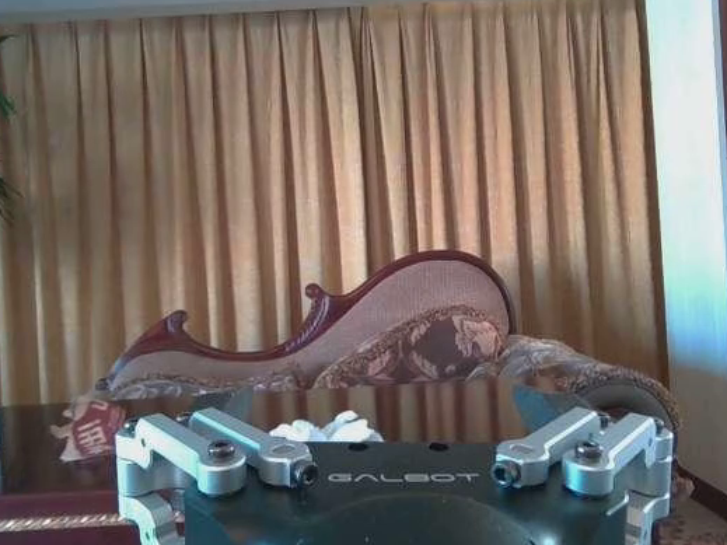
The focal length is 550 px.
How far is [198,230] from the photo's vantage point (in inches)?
110.04

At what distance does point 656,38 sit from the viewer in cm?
236.2

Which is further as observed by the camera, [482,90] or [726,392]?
[482,90]

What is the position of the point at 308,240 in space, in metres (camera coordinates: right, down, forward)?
(-0.274, -0.163, 2.765)

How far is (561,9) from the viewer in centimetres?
283.7

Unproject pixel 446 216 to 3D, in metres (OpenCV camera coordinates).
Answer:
(0.426, -0.290, 2.835)

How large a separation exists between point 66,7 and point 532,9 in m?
2.291

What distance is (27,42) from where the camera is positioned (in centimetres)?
272.7

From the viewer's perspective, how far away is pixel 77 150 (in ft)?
9.012

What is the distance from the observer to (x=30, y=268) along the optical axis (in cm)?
274.7

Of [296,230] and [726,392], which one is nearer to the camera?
[726,392]

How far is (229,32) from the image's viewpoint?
2758 millimetres

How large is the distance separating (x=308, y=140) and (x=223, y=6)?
764 mm

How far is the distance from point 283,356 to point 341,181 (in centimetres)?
99.4

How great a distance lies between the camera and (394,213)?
9.227 ft

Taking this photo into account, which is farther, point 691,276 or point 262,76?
point 262,76

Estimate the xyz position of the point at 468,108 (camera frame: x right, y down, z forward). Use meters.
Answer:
(0.542, -0.846, 2.823)

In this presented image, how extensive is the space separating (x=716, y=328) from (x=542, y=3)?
183.4 centimetres

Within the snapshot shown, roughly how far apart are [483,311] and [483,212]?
94.0cm

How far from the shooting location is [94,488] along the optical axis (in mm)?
642

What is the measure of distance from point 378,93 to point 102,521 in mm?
2516
